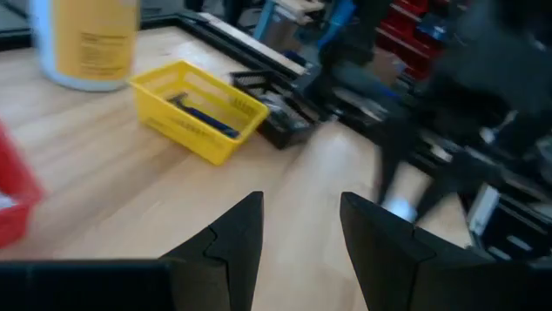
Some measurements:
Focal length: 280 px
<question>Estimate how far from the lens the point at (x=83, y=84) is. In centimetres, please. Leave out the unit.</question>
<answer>35.9</answer>
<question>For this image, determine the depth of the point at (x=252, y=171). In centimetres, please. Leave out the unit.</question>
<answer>38.2</answer>
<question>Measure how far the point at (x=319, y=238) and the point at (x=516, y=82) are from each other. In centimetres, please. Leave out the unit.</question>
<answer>24.8</answer>
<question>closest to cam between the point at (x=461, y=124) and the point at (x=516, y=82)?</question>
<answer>point at (x=516, y=82)</answer>
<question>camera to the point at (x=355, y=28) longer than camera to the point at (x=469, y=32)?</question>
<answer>yes</answer>
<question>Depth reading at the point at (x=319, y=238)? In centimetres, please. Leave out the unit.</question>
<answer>34.1</answer>
